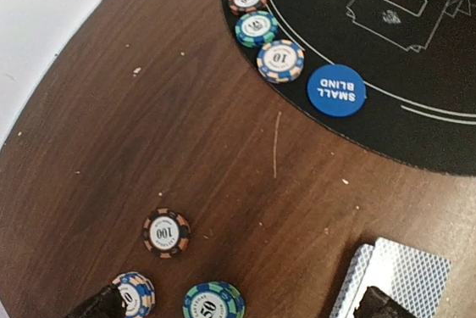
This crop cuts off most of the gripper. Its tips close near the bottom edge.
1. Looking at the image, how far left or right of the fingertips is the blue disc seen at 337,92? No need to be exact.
right 0.08 meters
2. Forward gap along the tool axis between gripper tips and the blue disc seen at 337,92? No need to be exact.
approximately 0.16 meters
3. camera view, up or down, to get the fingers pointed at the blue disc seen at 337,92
up
